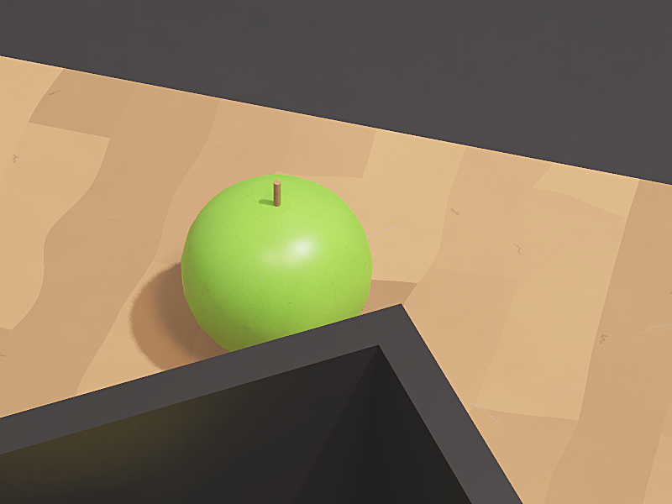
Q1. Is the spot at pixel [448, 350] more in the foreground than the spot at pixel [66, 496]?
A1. No.

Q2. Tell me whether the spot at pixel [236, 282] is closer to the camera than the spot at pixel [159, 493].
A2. No.

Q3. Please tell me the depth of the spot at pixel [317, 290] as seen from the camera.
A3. 717 mm.

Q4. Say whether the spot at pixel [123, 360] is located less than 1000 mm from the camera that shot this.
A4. Yes.

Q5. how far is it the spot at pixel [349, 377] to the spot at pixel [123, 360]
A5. 172 mm.

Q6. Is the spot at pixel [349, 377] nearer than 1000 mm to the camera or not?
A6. Yes.

